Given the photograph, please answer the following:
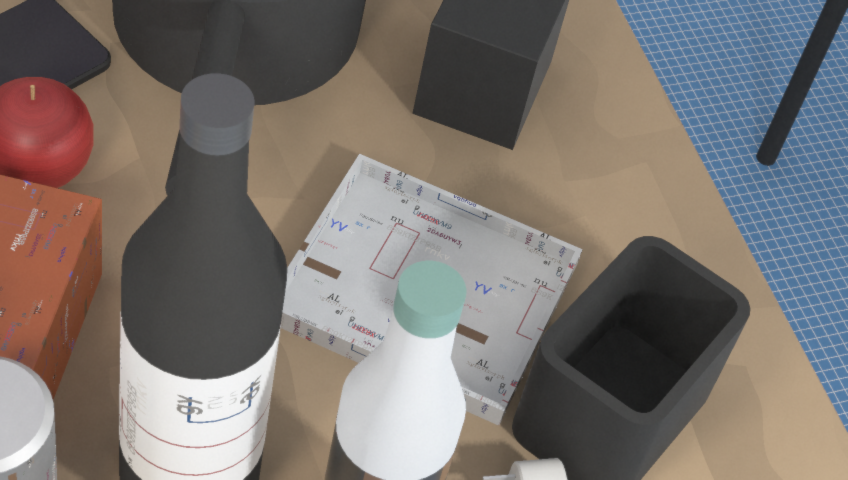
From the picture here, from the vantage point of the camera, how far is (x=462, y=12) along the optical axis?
1.07 m

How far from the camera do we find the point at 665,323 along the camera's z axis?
101.5 cm

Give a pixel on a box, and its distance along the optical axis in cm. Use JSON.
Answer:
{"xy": [487, 64], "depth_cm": 106.9}

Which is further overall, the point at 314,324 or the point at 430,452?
the point at 314,324

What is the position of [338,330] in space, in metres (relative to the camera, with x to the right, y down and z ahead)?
(-0.050, 0.053, 1.009)

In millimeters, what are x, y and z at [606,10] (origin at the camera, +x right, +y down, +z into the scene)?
(128, -161, 1212)

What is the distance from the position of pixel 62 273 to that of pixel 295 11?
23.2 cm

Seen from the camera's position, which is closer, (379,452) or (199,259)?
(199,259)

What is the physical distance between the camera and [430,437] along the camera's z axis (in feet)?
2.64

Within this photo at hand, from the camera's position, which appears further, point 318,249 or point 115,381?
point 318,249

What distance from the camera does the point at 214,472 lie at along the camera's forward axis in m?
0.87

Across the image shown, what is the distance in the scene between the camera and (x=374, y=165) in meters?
1.07

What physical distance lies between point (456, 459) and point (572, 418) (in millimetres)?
77

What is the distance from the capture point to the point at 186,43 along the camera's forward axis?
1070mm

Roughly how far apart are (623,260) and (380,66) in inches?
10.26

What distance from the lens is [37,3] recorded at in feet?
3.70

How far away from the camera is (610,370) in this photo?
1.02m

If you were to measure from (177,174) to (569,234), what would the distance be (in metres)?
0.40
